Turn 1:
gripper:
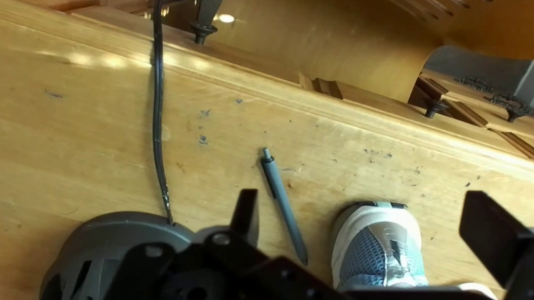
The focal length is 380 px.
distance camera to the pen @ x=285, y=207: 36.2 centimeters.
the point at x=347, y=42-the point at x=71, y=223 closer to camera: The point at x=71, y=223.
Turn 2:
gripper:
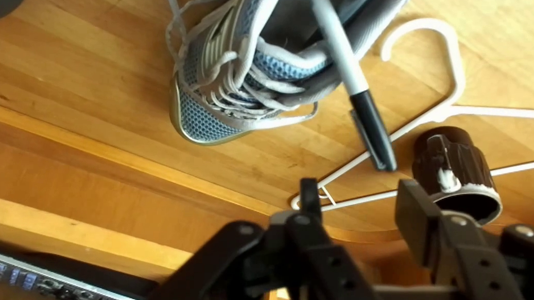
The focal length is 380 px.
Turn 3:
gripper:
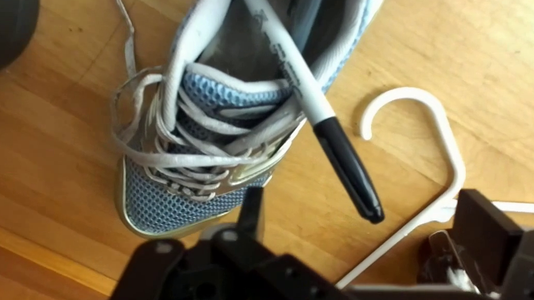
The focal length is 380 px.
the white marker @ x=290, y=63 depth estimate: 17.4 centimeters.
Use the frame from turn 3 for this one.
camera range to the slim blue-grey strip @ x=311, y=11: 16.9 centimeters.
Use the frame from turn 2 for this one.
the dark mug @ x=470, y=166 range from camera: 33.6 centimeters.
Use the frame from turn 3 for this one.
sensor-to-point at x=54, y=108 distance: 31.7 centimeters.
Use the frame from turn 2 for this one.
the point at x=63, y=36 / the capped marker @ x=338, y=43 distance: 26.0 centimeters.
